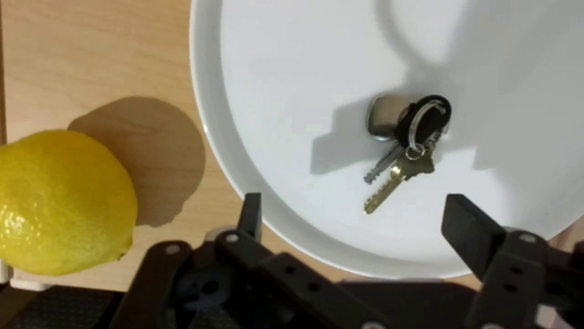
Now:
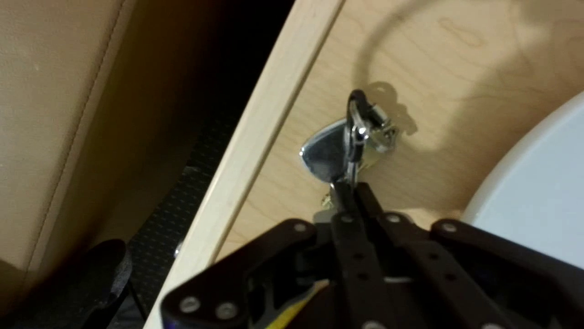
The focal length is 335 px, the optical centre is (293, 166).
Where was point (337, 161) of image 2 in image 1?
moved
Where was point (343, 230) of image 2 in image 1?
on the gripper
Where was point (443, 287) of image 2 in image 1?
on the gripper
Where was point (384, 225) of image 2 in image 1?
on the gripper
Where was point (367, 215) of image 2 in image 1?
on the gripper
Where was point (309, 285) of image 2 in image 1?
on the gripper
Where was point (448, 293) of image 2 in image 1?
on the gripper
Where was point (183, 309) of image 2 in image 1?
on the gripper
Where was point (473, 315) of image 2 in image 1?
on the gripper
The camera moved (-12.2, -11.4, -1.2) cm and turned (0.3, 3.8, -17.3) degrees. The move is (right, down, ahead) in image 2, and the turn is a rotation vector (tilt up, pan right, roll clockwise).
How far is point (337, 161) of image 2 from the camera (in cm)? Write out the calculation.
In image 1: it moved, so can't triangulate
Depth ≈ 16.7 cm
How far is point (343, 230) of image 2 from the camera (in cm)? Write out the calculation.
In image 1: it moves with the camera, so can't triangulate
Depth ≈ 11.7 cm
